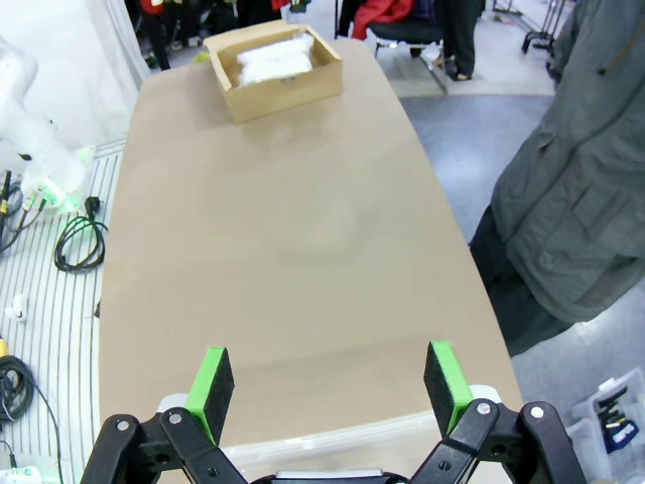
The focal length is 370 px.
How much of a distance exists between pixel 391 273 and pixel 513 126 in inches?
80.96

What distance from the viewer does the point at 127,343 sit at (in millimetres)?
486

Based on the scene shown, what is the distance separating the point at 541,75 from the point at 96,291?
10.657ft

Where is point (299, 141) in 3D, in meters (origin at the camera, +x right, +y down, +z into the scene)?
(-0.044, -0.205, 0.675)

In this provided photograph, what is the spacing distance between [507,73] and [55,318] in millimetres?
3068

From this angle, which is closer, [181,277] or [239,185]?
[181,277]

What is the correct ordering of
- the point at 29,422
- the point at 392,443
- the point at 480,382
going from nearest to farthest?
1. the point at 392,443
2. the point at 480,382
3. the point at 29,422

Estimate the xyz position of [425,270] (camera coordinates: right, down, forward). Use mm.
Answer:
(153, 31, 532)

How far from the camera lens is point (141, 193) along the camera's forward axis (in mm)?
626

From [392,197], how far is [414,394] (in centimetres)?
31.9

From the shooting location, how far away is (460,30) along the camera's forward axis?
6.568 ft

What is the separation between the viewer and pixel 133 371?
464 millimetres

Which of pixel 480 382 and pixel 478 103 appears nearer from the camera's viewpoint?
pixel 480 382

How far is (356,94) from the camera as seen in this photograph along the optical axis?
74.8 cm

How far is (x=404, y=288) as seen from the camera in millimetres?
519

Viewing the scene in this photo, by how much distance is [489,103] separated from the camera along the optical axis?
2.156 metres

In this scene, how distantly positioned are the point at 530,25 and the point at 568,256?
3588 millimetres

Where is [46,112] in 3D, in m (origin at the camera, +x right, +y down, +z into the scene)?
(-1.574, -0.783, 1.562)

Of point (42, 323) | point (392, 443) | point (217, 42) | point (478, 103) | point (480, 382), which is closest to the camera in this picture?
point (392, 443)

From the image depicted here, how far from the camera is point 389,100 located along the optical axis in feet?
2.414

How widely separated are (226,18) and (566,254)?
285.8 centimetres

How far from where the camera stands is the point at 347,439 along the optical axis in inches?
14.08

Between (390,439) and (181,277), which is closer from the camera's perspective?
(390,439)
